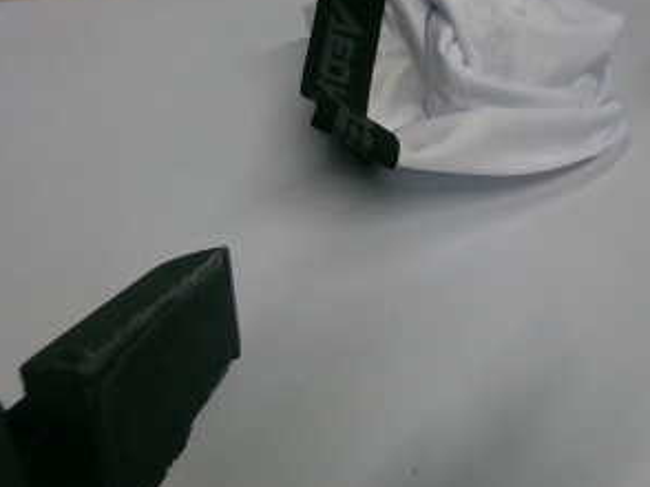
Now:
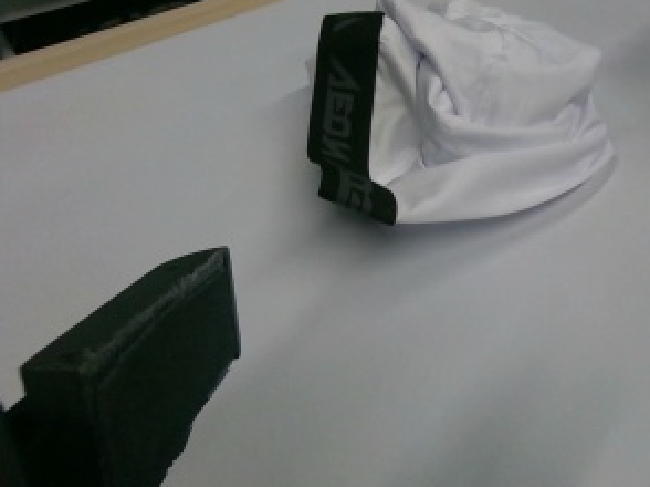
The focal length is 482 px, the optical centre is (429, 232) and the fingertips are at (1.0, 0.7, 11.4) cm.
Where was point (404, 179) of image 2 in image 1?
[406, 129]
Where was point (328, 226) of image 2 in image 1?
[321, 173]
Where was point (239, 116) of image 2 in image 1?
[228, 58]
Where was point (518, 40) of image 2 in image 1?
out of view
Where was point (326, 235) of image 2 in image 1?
[319, 182]
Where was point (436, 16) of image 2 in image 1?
out of view
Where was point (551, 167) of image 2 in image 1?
[564, 134]
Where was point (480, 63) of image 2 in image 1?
[497, 15]
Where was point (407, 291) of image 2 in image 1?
[405, 247]
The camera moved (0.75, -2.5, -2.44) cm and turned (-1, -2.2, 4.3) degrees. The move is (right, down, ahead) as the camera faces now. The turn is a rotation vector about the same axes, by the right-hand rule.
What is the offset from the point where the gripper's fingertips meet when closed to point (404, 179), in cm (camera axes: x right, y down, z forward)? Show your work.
Match in image 1: (406, 129)
Lens distortion: small
Without the rotation = (406, 129) rotated by (1, 2.2, -4.3) degrees = (416, 122)
Disparity in y = 122 − 179 = -57 px
Pixels from centre = 122 − 232 = -110 px
Depth = (focal length × move down − pixels from centre × move ahead) / disparity = (482 × (-2.5) − (-110) × (-2.44)) / (-57) = (-1205 − 268.4) / (-57) = -1473.4 / (-57) = 25.8 cm
Right of the camera = (x − centre x) × depth / focal length = (404 − 429) × 25.8 / 482 = -1.3 cm
Down from the camera = (y − centre y) × depth / focal length = (179 − 232) × 25.8 / 482 = -2.8 cm
From the fingertips = (right, down, depth) − fingertips = (-1.3, -2.8, 25.8) − (1.0, 0.7, 11.4) = (-2.3, -3.5, 14.4) cm
Between the fingers? no
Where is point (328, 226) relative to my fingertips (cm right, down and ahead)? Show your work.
Match in image 1: (321, 173)
Lens distortion: small
Without the rotation = (321, 173) rotated by (1, 2.2, -4.3) degrees = (336, 172)
Disparity in y = 172 − 226 = -54 px
Pixels from centre = 172 − 232 = -60 px
Depth = (focal length × move down − pixels from centre × move ahead) / disparity = (482 × (-2.5) − (-60) × (-2.44)) / (-54) = (-1205 − 146.4) / (-54) = -1351.4 / (-54) = 25.0 cm
Right of the camera = (x − centre x) × depth / focal length = (328 − 429) × 25.0 / 482 = -5.2 cm
Down from the camera = (y − centre y) × depth / focal length = (226 − 232) × 25.0 / 482 = -0.3 cm
From the fingertips = (right, down, depth) − fingertips = (-5.2, -0.3, 25.0) − (1.0, 0.7, 11.4) = (-6.2, -1.0, 13.6) cm
Between the fingers? no
